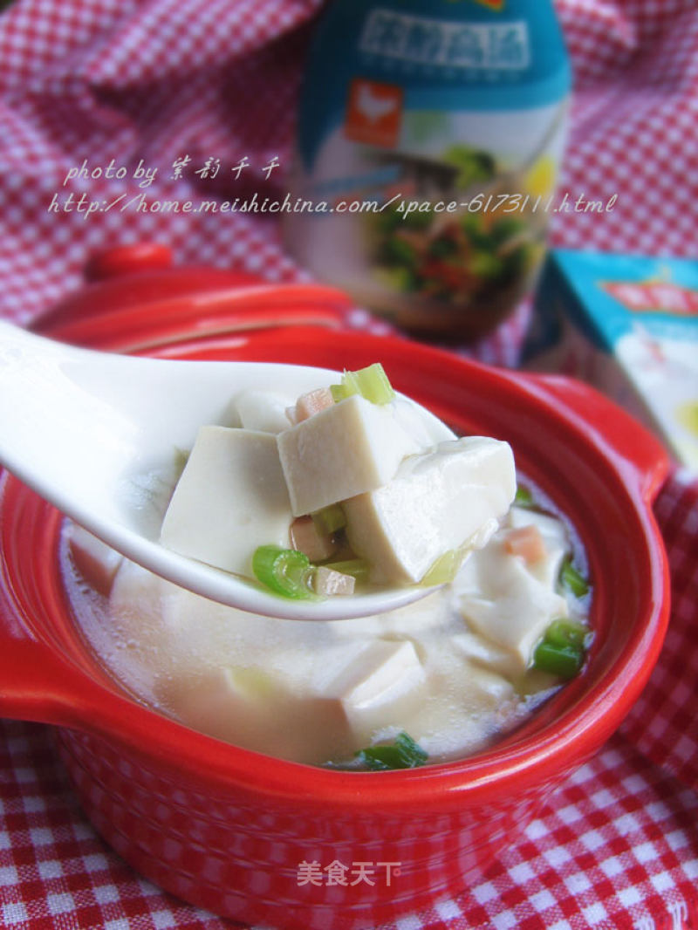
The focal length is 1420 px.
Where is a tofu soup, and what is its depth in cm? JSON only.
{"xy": [333, 552], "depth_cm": 26.5}
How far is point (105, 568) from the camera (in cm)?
28.9
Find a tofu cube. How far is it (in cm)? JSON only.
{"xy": [432, 507], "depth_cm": 25.9}
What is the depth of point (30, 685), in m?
0.240
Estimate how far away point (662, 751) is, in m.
0.312
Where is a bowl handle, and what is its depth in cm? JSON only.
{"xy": [610, 430], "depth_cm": 32.5}
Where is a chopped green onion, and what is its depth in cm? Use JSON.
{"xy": [393, 755], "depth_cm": 26.9}
